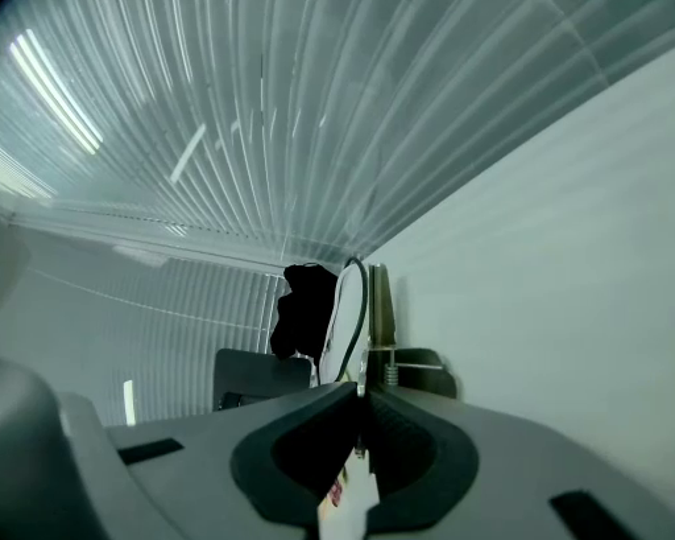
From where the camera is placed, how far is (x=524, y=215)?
63mm

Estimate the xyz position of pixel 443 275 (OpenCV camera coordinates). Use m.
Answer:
(0.063, 0.002, 0.109)

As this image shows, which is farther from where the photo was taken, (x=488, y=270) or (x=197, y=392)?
(x=197, y=392)

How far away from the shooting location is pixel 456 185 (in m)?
0.179

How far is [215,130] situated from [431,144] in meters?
0.191

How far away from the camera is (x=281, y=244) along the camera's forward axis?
427 millimetres

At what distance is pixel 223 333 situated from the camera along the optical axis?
1.551ft

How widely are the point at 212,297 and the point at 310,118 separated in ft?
1.650

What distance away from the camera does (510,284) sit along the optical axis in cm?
6.5

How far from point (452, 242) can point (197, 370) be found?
610mm

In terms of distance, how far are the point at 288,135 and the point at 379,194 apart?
11.6 centimetres

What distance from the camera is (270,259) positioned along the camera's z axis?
50.5cm

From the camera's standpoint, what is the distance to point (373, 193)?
22.2 cm

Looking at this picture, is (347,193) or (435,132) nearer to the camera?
(435,132)

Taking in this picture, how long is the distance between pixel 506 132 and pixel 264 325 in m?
0.571

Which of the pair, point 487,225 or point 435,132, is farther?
point 435,132

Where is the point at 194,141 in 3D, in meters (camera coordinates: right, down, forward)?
(-0.147, -0.131, 0.165)

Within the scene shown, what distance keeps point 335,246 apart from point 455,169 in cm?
26.4

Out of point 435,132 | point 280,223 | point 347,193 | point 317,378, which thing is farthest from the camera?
point 317,378

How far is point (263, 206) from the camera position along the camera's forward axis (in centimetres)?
28.5

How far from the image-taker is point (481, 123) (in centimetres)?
10.7

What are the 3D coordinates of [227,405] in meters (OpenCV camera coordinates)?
(-0.201, 0.234, 0.287)

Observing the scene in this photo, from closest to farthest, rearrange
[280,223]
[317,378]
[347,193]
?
[347,193]
[280,223]
[317,378]
